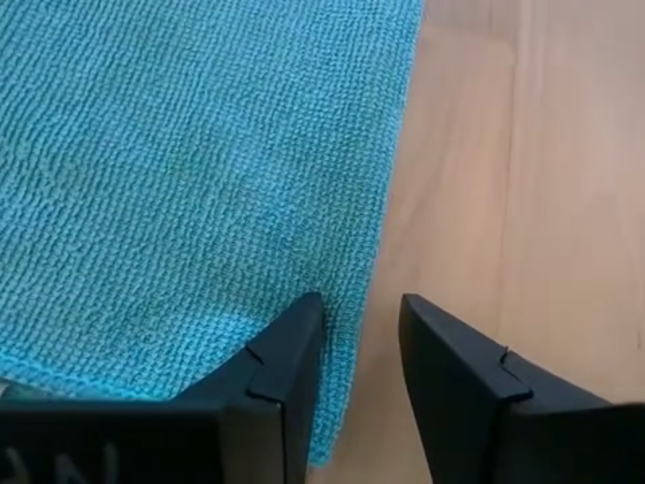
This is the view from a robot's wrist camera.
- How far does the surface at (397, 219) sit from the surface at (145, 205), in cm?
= 6.7
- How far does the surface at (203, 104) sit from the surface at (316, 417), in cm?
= 9.0
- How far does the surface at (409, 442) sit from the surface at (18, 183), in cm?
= 12.0
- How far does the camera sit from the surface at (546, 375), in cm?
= 6.7
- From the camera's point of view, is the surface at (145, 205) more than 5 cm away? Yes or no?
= yes
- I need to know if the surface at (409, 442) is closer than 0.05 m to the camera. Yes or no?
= no
